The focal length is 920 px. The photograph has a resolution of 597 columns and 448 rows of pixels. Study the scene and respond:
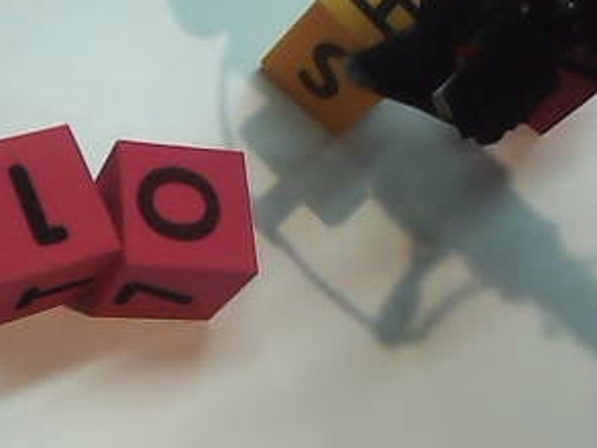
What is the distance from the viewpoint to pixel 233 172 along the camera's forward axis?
34.9cm

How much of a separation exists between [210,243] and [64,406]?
0.269ft

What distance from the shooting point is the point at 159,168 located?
1.099 feet

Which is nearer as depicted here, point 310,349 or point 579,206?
point 310,349

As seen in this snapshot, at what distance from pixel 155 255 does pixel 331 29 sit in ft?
0.465

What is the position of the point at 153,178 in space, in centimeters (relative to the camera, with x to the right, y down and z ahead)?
(-5.2, -1.7, 33.1)

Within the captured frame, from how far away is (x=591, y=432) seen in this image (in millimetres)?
436

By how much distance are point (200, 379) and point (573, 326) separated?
7.68 inches

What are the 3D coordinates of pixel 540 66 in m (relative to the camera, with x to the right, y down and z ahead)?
(0.085, -0.055, 0.354)

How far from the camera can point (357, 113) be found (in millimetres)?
429

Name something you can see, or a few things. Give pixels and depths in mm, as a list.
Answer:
- yellow block (343, 31): 404 mm

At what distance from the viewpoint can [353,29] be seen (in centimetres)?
40.2

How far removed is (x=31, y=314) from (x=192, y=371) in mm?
68

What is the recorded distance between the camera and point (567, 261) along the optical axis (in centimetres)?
47.6

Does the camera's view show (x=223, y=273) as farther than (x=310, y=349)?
No

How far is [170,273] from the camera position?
0.323 metres

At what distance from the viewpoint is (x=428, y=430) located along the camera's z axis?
1.305ft
